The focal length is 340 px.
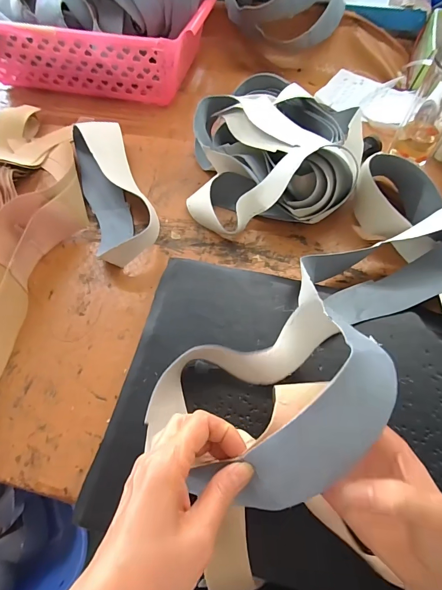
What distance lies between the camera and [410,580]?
0.25 m

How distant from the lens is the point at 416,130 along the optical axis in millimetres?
514

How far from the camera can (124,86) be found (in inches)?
23.74

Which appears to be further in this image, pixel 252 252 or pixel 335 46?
pixel 335 46

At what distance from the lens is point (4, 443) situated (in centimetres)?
36.6

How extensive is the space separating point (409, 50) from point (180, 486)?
3.068 feet

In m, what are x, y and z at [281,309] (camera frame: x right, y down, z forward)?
(0.075, 0.018, 0.427)

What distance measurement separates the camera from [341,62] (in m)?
0.73

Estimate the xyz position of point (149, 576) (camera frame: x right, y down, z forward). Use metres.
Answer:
(-0.039, 0.153, 0.185)

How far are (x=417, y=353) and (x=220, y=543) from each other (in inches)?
11.60

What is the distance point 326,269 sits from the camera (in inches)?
17.39

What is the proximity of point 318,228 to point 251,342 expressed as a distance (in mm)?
216

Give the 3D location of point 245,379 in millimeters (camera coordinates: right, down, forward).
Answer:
(27, 91, 368)

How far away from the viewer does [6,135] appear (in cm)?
56.3

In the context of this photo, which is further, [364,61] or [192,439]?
[364,61]

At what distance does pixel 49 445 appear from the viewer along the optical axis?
36.6 cm

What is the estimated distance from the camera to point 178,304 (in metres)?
0.43

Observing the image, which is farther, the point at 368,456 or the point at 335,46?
the point at 335,46

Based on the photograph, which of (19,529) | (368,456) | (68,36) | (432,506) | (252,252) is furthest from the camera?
(19,529)

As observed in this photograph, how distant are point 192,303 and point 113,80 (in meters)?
0.45

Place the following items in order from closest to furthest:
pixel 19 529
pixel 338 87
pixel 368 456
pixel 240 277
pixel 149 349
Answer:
pixel 368 456 → pixel 149 349 → pixel 240 277 → pixel 338 87 → pixel 19 529

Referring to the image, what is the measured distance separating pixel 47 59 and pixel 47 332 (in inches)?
18.82

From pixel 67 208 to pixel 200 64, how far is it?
47.0 cm
